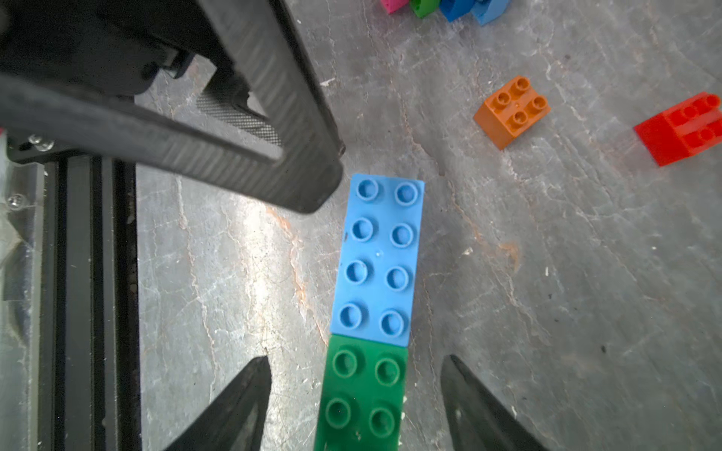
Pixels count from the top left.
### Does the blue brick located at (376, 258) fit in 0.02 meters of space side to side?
No

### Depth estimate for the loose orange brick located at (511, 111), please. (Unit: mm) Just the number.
171

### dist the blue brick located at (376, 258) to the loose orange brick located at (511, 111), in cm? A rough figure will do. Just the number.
15

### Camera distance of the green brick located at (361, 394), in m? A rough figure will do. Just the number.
0.09

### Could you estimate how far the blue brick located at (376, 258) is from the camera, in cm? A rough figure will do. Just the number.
10

